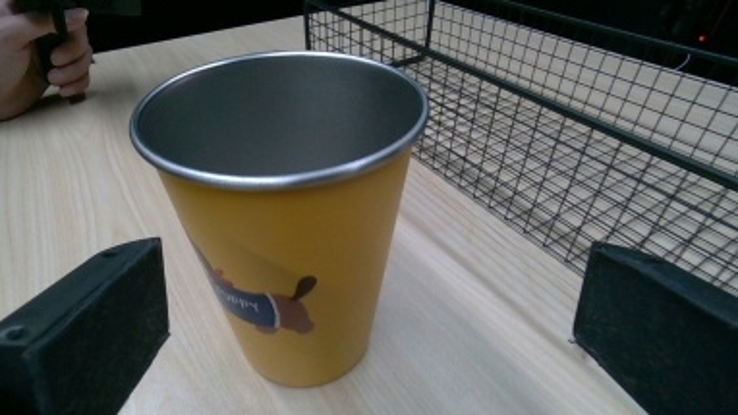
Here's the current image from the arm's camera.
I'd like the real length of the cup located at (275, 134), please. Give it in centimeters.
9.9 centimeters
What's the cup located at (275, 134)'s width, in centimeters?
6.9 centimeters
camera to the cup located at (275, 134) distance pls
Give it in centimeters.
16.9 centimeters
